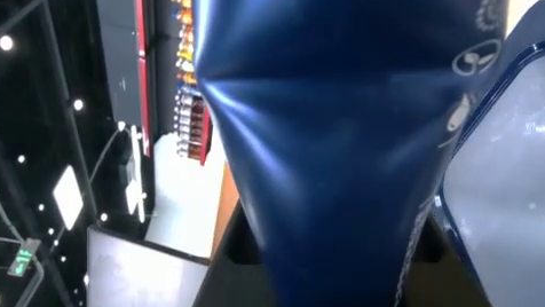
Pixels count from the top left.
Taking depth into account, pixel 54,84 and pixel 15,158 are 0.77 meters apart.
The depth at pixel 24,186 is 3.62 meters.
Pixel 15,158 sits 3.48 meters from the camera.
The difference in camera distance, pixel 159,123 minus pixel 344,299, is 2.44 meters.
